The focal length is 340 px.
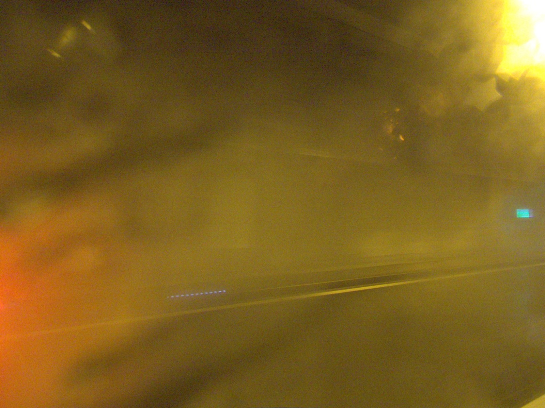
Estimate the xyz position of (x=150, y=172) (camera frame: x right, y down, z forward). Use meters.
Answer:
(-2.17, -0.54, 6.03)

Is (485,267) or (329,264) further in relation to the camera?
(485,267)

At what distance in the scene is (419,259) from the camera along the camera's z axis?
358 inches

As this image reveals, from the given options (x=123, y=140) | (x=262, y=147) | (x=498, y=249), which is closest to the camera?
(x=123, y=140)

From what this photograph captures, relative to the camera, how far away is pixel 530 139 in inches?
484

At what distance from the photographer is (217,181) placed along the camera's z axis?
21.8 ft

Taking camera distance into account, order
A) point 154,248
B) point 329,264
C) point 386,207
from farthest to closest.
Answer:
1. point 386,207
2. point 329,264
3. point 154,248

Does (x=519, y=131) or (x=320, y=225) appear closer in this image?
(x=320, y=225)

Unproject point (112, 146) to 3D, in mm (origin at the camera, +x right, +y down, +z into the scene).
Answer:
(-2704, -939, 5789)

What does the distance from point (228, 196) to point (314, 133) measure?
2542mm

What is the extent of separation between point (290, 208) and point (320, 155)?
1.42m

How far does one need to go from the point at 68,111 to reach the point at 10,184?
1341 mm

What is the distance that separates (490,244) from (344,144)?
6828 mm

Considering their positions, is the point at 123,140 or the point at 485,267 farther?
the point at 485,267

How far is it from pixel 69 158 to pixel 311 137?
4.71 meters

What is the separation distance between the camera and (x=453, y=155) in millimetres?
9309

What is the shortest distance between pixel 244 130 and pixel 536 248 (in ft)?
39.6

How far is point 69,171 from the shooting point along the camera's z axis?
5478 millimetres

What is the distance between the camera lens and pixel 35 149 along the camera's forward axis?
525 cm

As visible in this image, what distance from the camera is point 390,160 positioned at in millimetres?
8987

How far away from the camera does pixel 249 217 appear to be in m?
7.01

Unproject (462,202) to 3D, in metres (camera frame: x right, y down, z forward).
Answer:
(6.13, -0.04, 10.61)

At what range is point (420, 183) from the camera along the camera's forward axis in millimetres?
9634
